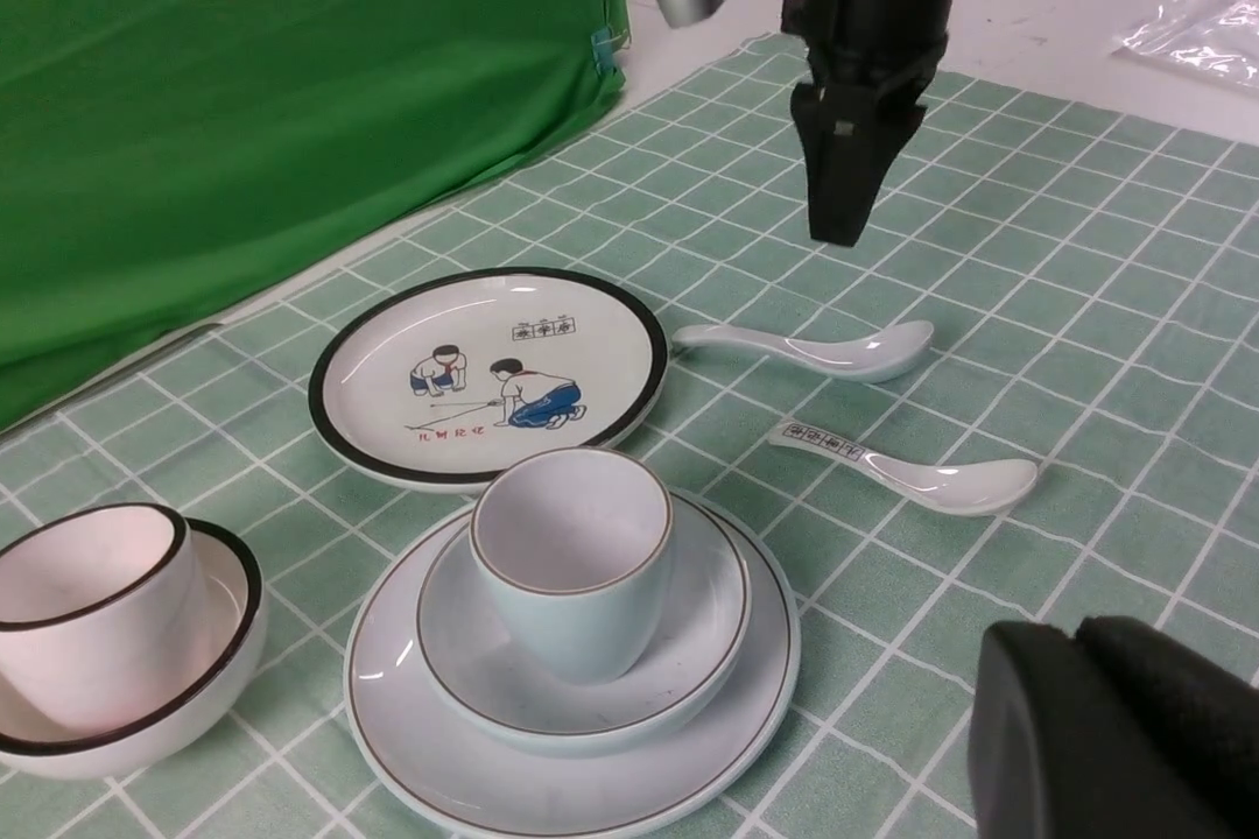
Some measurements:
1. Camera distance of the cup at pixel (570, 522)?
40.5 cm
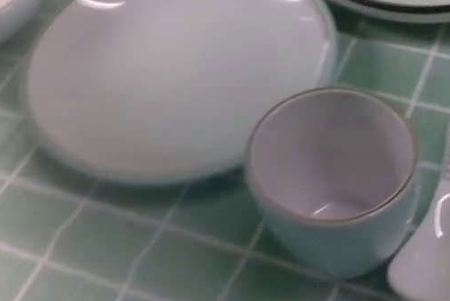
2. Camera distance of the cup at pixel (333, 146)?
38.5 cm
